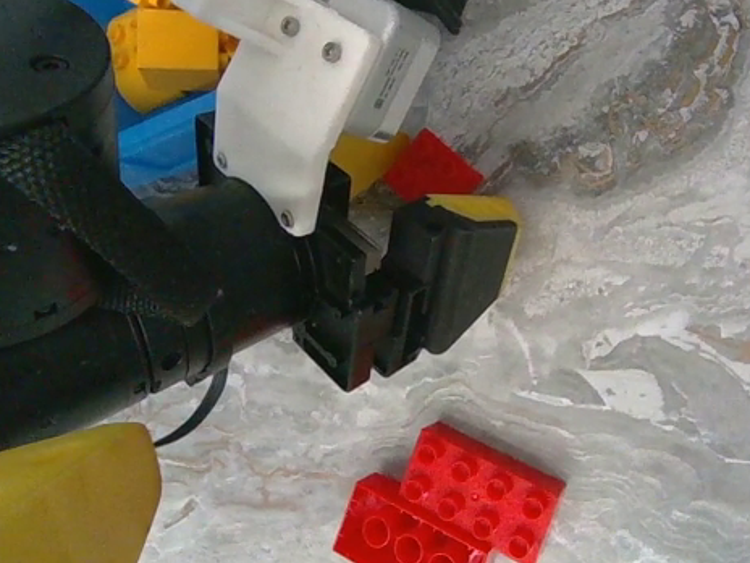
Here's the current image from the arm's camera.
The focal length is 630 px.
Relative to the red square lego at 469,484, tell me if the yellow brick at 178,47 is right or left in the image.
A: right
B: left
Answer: B
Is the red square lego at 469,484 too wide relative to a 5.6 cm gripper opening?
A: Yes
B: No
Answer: B
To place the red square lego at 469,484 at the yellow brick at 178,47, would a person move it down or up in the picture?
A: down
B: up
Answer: B
